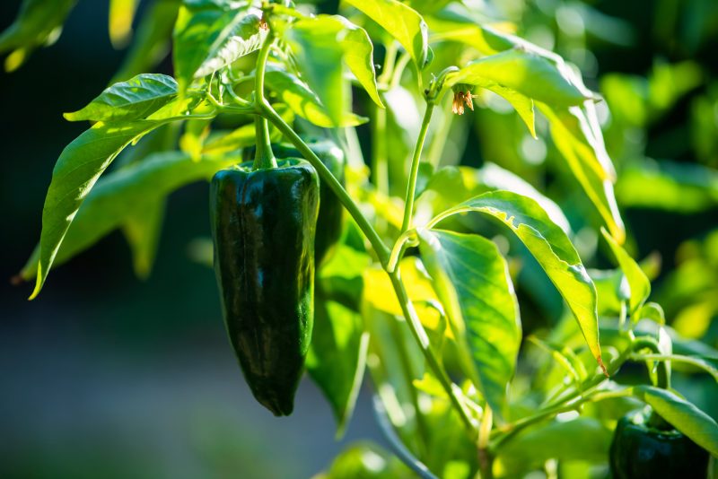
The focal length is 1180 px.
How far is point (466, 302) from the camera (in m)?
0.48
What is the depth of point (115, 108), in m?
0.47
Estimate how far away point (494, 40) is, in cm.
54.3
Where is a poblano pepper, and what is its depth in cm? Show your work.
Position in the image: (267, 271)
Opposite edges: (262, 169), (276, 414)
Size in the image = √((276 − 262)² + (414 − 169)²) = 245 px
True size ≈ 10.6 cm
Depth = focal length × true size / size in the image = 1180 × 10.6 / 245 = 51.1 cm
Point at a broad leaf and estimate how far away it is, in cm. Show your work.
Position in the image: (130, 202)
Opposite edges: (21, 274), (234, 155)
Size in the image = √((234 − 21)² + (274 − 155)²) = 244 px
True size ≈ 13.0 cm
Depth = focal length × true size / size in the image = 1180 × 13.0 / 244 = 62.9 cm
